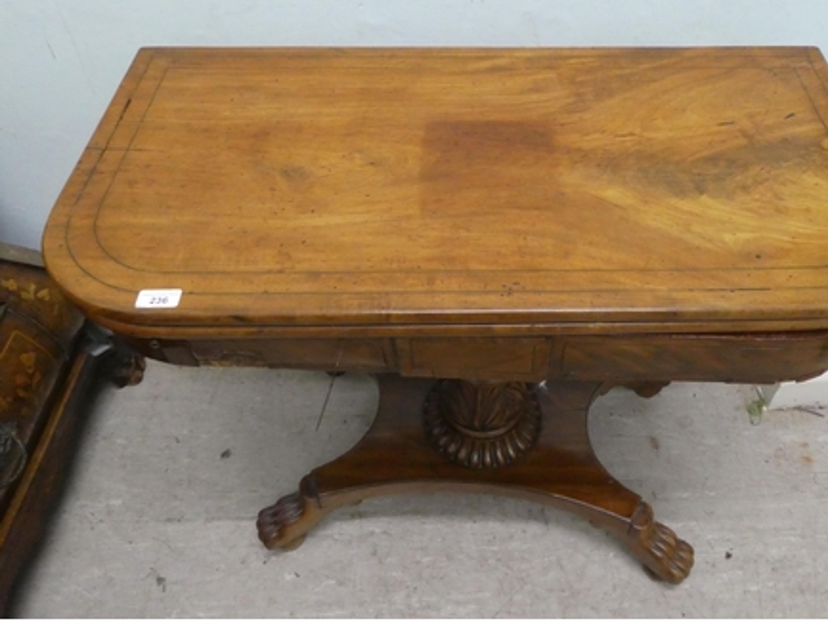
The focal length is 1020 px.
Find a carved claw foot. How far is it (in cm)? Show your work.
Pixel: (658, 547)
Endpoints: (633, 516), (685, 578)
Span in the image = sqrt((685 - 633)**2 + (578 - 516)**2) = 81 px
Real span ~ 10.7 cm
Depth = focal length * real span / span in the image = 1020 * 10.7 / 81 = 134.7 cm
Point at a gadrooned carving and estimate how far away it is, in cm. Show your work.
Pixel: (482, 421)
Endpoints: (425, 417), (540, 425)
Span in the image = sqrt((540 - 425)**2 + (425 - 417)**2) = 115 px
Real span ~ 15.7 cm
Depth = focal length * real span / span in the image = 1020 * 15.7 / 115 = 139.3 cm
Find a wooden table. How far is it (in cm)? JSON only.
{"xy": [488, 247], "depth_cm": 103.4}
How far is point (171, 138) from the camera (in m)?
1.135
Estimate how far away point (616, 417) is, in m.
1.567
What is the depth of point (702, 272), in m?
1.015
